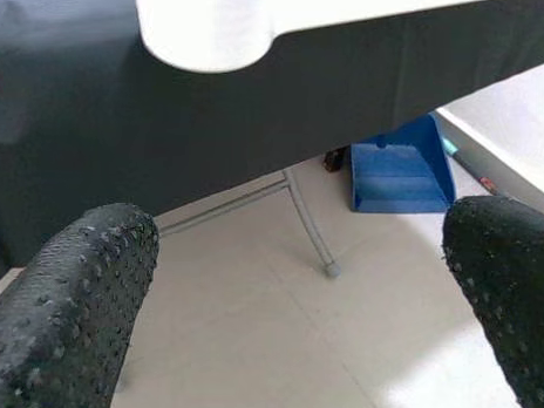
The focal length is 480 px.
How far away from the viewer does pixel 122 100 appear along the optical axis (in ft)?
0.83

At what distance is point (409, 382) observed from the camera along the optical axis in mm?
857

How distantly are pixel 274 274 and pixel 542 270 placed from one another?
2.863 feet

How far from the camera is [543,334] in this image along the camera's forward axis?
71 mm

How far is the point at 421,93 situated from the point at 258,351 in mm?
594

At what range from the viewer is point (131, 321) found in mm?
89

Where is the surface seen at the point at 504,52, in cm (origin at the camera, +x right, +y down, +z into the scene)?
(21.7, -14.2, 43.2)

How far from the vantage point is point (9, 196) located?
0.855ft

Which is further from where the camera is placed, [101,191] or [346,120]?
[346,120]

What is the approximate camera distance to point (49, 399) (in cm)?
6.1

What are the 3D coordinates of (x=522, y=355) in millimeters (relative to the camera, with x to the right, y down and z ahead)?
(40, 24, 77)

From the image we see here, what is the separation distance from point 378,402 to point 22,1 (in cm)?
80.5

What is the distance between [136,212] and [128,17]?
7.14 inches

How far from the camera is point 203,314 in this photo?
2.879ft

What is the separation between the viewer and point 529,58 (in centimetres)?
46.5

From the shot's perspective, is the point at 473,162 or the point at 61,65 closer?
the point at 61,65

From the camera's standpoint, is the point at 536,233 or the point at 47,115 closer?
the point at 536,233
